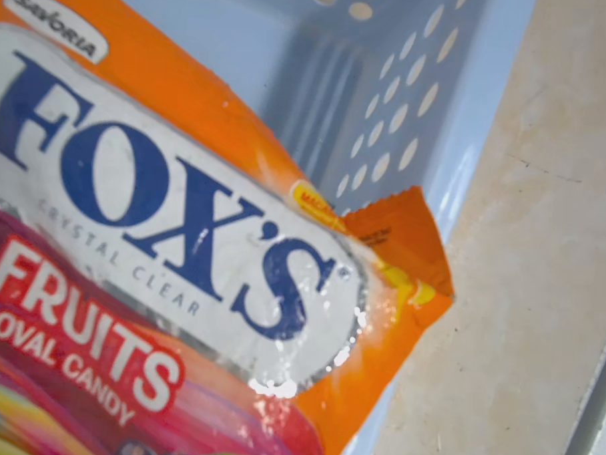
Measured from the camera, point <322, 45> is 0.198 m away.
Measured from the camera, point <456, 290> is 0.208 m away.
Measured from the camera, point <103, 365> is 0.074 m away.
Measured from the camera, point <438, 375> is 0.203 m away.
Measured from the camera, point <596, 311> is 0.225 m away.
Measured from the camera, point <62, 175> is 0.076 m away.
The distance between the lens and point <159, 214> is 0.080 m.
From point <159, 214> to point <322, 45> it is 0.139 m.
